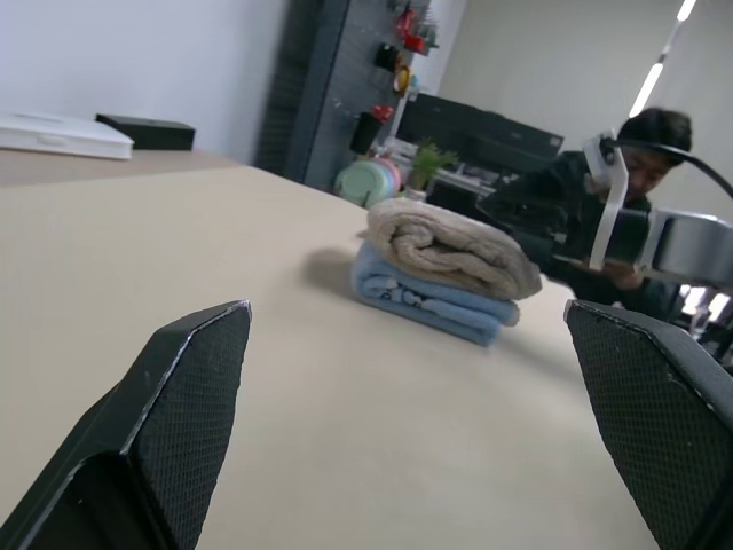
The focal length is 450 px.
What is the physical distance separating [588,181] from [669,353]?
1.039 ft

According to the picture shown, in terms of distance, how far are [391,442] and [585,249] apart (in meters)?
0.220

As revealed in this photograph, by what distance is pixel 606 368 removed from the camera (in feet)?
0.277

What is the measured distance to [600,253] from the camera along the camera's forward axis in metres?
0.339

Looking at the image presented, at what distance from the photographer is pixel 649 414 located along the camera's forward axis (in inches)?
2.83

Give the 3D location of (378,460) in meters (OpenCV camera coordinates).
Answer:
(0.006, 0.088, 0.216)

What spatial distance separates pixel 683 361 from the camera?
2.63 inches

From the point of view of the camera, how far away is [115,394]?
6.3cm

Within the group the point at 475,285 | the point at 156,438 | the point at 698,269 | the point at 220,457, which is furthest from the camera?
the point at 475,285

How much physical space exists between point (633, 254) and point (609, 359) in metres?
0.296

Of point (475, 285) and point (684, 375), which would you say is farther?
point (475, 285)

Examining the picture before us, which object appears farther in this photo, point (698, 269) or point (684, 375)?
point (698, 269)

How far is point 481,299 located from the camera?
39.2 centimetres

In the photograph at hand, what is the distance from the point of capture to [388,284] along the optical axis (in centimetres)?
38.8

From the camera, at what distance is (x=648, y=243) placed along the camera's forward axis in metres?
0.329

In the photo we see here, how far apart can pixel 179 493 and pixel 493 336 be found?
351mm

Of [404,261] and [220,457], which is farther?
[404,261]

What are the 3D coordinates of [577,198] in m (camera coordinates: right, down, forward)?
(0.164, -0.062, 0.348)

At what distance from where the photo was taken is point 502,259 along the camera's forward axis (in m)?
0.393

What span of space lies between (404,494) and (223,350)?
0.485 ft

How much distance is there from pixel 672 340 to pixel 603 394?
2.0 centimetres

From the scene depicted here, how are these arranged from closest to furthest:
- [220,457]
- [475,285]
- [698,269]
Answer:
1. [220,457]
2. [698,269]
3. [475,285]

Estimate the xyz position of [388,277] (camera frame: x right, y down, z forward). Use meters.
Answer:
(0.019, 0.000, 0.390)
